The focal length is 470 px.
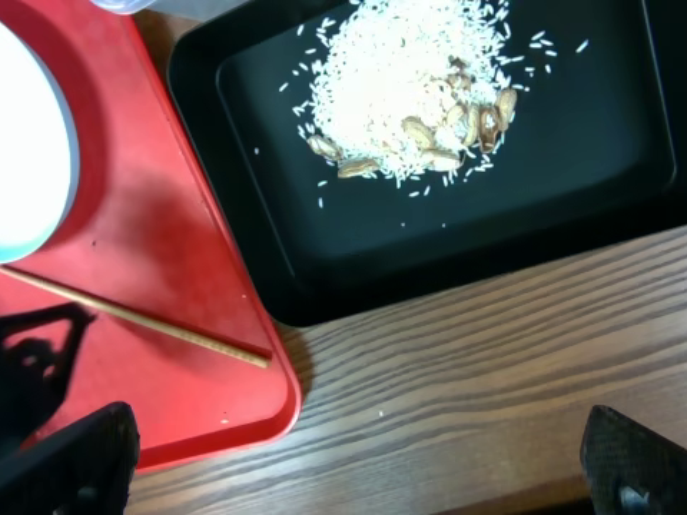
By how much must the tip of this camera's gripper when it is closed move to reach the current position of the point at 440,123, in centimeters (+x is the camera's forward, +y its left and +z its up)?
(17.8, -5.4, 11.4)

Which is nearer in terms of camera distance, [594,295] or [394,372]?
[594,295]

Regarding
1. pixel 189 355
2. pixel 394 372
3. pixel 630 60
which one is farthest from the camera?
pixel 189 355

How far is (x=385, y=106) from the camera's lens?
278 millimetres

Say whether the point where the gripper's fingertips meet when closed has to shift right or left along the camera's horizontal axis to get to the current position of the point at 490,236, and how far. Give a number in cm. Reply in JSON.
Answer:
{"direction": "right", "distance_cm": 9.1}

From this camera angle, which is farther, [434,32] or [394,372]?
[394,372]

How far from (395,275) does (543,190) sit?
10.7 cm

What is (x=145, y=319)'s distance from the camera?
0.367m

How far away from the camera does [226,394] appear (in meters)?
0.375

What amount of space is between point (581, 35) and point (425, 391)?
0.812 feet

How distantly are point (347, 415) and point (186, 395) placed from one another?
13.4 centimetres

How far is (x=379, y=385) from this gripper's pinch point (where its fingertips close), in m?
0.257

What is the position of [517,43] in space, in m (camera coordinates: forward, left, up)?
(0.256, -0.098, 0.120)

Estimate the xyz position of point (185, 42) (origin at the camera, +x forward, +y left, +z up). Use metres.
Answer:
(0.262, 0.088, 0.121)

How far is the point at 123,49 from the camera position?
0.310 meters

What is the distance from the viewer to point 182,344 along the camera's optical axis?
1.211 feet

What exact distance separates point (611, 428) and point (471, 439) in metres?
0.281

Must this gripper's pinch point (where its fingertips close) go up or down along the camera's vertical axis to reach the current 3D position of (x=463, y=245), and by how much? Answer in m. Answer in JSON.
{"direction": "up", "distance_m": 0.042}

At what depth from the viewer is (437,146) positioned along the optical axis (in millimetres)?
279

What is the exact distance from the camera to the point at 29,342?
0.989ft

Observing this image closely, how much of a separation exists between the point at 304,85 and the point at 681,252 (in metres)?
0.253

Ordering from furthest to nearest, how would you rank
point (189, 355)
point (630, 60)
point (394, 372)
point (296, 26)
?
point (189, 355) > point (394, 372) > point (296, 26) > point (630, 60)

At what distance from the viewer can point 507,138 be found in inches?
10.73

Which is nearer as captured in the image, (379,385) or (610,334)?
(610,334)

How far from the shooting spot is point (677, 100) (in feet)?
0.799

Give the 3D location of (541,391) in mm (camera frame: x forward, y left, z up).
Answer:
(318, -138, -93)

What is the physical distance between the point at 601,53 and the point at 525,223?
10.3 centimetres
